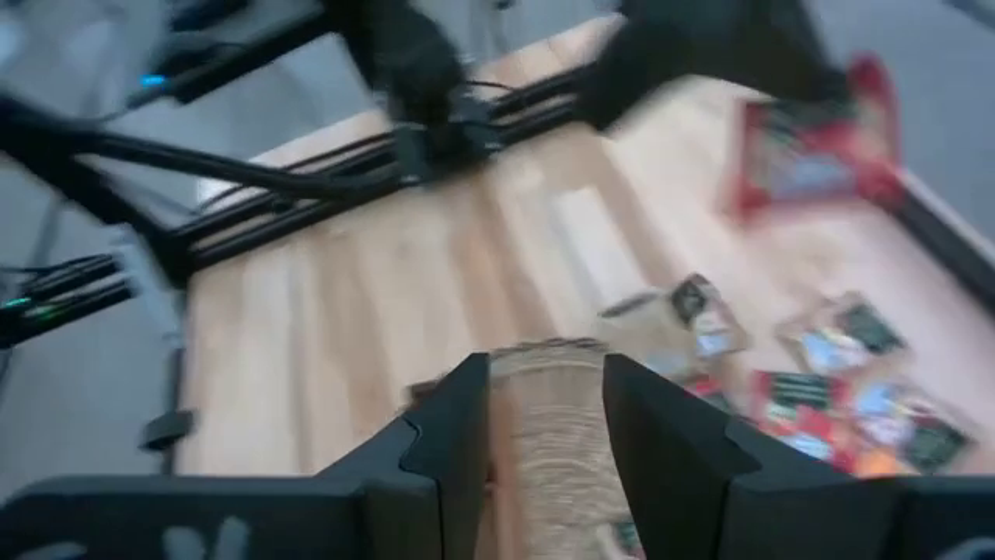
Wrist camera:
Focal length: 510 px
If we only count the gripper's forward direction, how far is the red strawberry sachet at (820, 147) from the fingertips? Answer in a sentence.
Along where the gripper points, the separation between its tips and the red strawberry sachet at (820, 147) is 12.4 centimetres.
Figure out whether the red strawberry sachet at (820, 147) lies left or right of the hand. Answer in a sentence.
To bring the tool in line with the red strawberry sachet at (820, 147), nudge it right.
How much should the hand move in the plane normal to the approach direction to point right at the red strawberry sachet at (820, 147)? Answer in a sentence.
To line the gripper up with the red strawberry sachet at (820, 147) in its own frame, it should move 12.5 centimetres to the right and 3.5 centimetres up.
